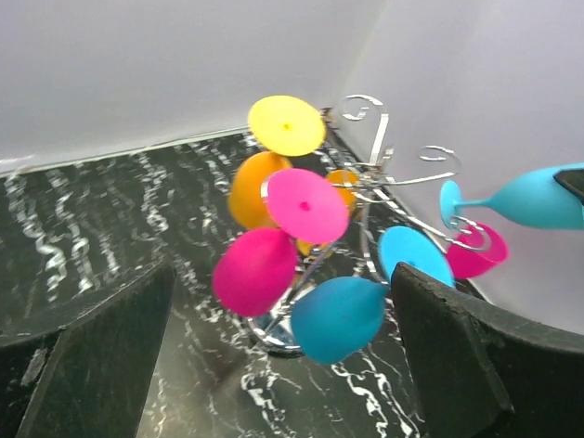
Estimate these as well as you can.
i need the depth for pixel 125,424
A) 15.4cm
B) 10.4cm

B) 10.4cm

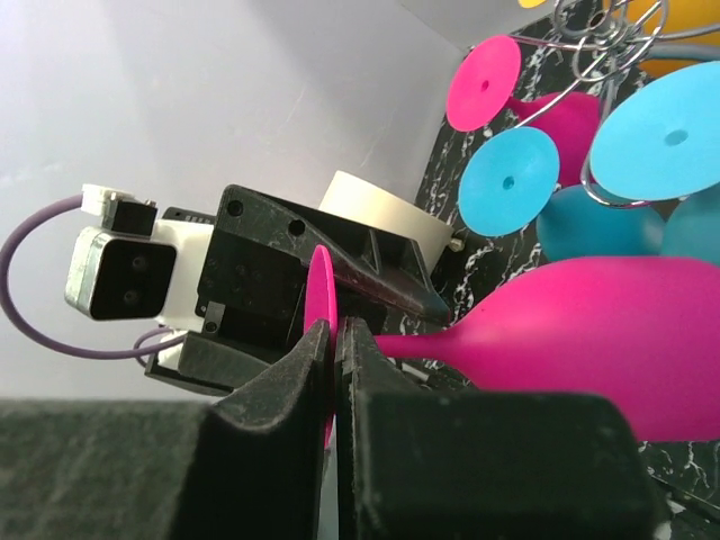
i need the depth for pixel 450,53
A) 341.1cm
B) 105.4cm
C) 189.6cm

B) 105.4cm

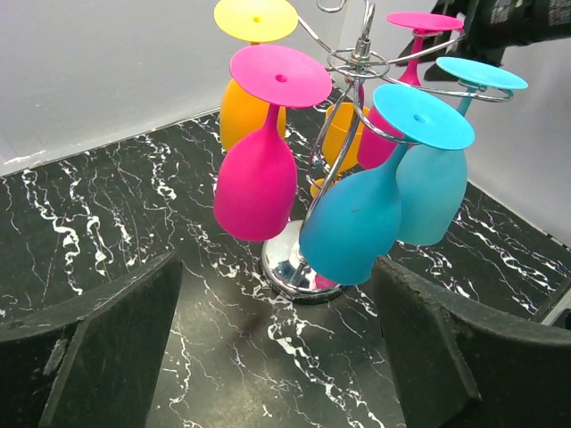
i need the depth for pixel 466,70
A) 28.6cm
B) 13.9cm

A) 28.6cm

